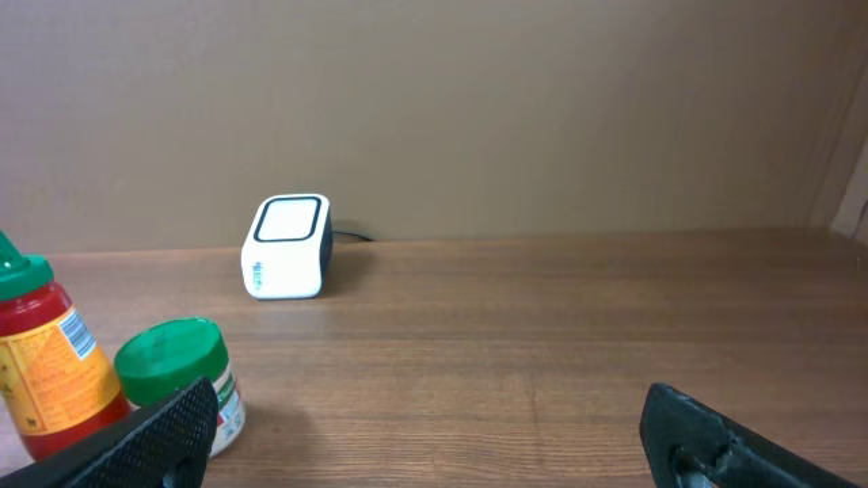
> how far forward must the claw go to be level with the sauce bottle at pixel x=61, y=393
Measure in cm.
Around 13.7 cm to go.
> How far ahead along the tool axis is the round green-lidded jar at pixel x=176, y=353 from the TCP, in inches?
6.3 in from the fingertips.
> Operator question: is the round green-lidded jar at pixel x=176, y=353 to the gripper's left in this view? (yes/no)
Yes
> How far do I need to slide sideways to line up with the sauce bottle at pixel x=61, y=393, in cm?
23.3 cm to the left, more or less.
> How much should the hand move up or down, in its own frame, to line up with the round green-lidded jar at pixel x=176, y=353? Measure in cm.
The gripper should go 11.5 cm down.
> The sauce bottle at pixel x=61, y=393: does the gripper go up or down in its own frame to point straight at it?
Shift down.
